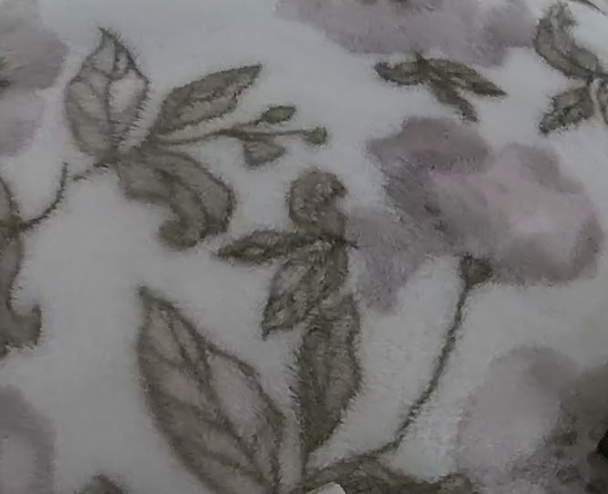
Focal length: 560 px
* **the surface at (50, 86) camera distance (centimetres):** 15.7
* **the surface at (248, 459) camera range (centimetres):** 12.2
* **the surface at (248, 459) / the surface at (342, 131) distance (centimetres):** 9.0
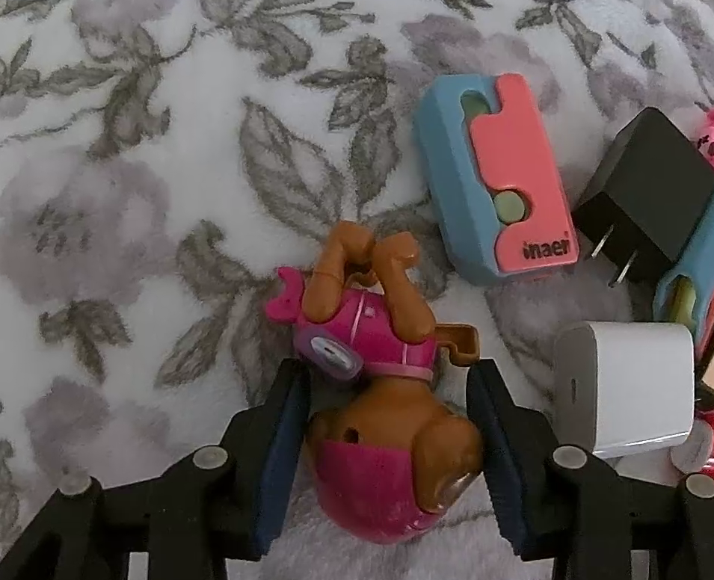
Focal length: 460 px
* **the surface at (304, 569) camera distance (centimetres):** 12.1
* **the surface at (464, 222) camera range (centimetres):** 13.3
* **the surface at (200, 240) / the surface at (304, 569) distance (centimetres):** 10.7
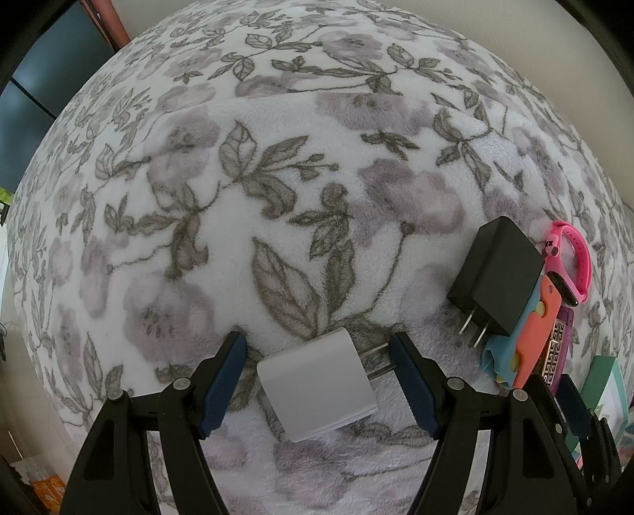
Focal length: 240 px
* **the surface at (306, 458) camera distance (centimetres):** 11.0
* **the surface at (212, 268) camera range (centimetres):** 12.7
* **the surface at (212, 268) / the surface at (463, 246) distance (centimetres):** 14.6
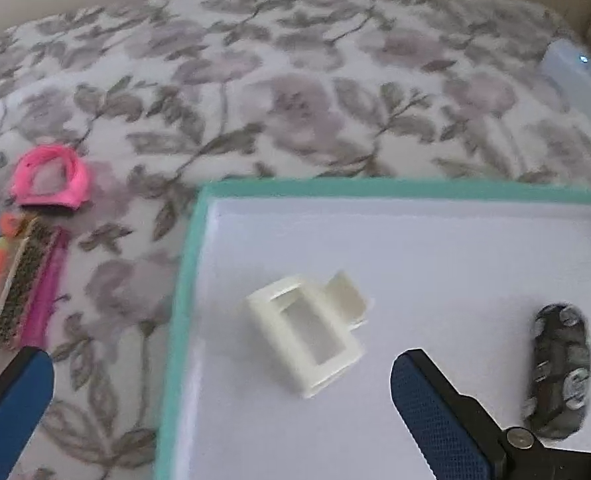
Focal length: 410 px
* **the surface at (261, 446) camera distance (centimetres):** 17.8
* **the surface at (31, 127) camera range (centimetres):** 28.4
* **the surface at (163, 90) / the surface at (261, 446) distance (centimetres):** 26.1
